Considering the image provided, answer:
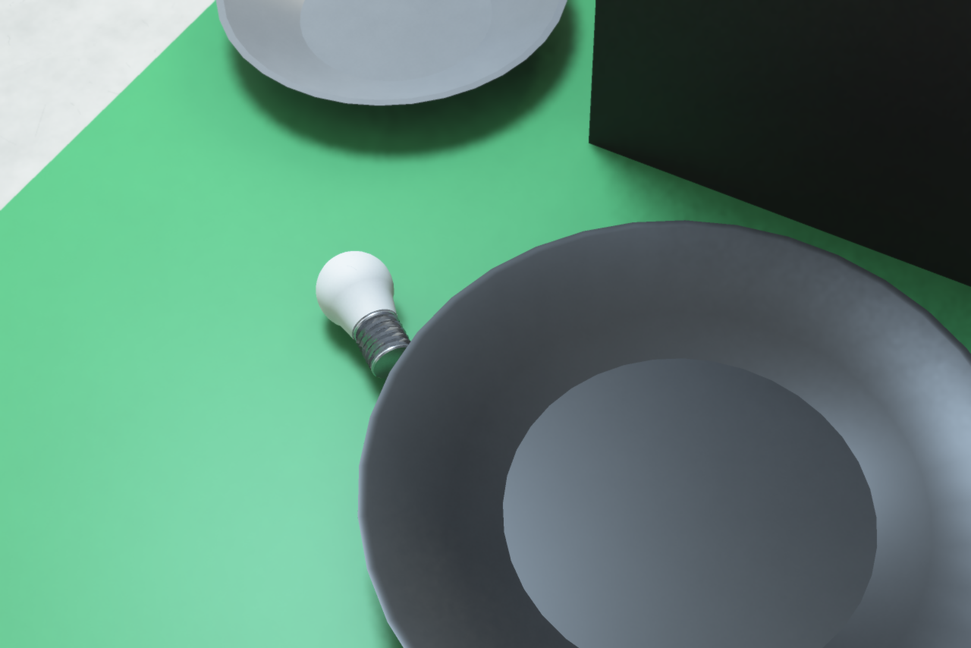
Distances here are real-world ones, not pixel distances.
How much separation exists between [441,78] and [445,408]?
0.528 ft

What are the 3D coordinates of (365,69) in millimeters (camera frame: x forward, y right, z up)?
(574, -49, 103)

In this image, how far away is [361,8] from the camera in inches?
23.45

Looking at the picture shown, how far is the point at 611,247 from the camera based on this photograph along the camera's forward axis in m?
0.492

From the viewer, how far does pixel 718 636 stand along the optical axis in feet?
1.394

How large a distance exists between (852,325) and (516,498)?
5.05 inches

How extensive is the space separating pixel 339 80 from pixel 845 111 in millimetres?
201

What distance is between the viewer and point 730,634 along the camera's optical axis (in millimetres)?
425

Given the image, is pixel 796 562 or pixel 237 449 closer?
pixel 796 562

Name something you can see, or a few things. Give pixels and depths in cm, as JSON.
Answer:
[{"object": "bulb", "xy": [363, 307], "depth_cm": 47.9}]

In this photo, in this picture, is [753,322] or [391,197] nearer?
[753,322]

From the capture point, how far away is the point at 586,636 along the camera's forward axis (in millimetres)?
426

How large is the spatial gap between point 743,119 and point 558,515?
0.158 meters

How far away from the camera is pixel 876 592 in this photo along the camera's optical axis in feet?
1.414

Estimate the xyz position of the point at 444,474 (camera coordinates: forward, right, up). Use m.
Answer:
(0.451, -0.013, -0.048)

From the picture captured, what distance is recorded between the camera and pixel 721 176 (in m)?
0.529

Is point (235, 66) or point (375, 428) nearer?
point (375, 428)

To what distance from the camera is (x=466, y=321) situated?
47.5 cm
